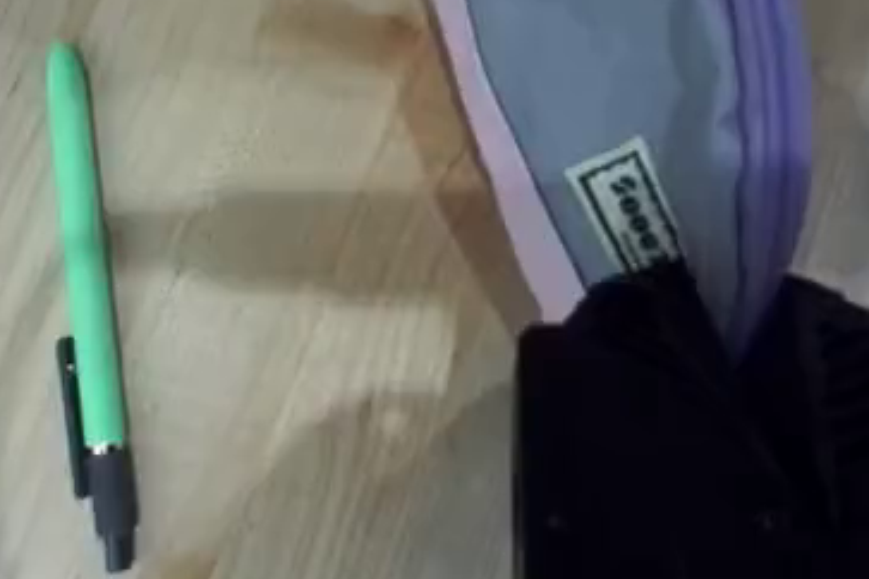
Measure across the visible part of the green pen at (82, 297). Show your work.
Physical size ≈ 14.6 cm
Edges: (54, 44), (113, 572)
Size in the image = sqrt((113 - 54)^2 + (572 - 44)^2) = 531 px
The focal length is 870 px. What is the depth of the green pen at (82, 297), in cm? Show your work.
Distance = focal length * physical size / size in the image = 870 * 14.6 / 531 = 23.9 cm
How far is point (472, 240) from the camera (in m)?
0.26
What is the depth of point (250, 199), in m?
0.25
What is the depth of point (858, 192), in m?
0.28
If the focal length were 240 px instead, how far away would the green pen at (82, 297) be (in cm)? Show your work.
Distance = focal length * physical size / size in the image = 240 * 14.6 / 531 = 6.6 cm
